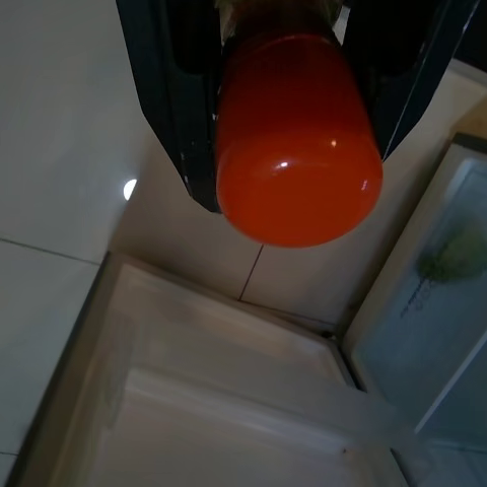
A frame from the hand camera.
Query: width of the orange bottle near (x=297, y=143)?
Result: 1.0 in.
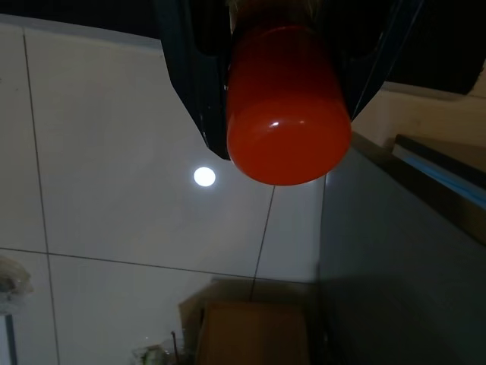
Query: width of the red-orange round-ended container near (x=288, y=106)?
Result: 1.0 in.
